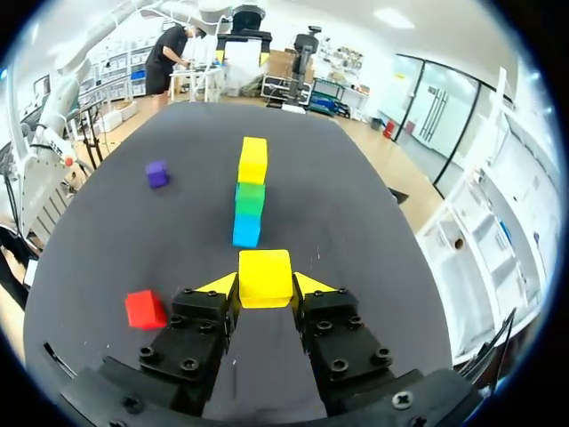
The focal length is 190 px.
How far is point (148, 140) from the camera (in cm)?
36.7
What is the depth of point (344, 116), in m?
3.482
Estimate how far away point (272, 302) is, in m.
0.103
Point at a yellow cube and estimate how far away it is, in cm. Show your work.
Position in the image: (265, 277)
Endpoints: (239, 279), (292, 279)
Size in pixels = 292 - 239 = 53 px
Actual size ≈ 3.1 cm
Distance = focal length * actual size / size in pixels = 190 * 3.1 / 53 = 11.1 cm
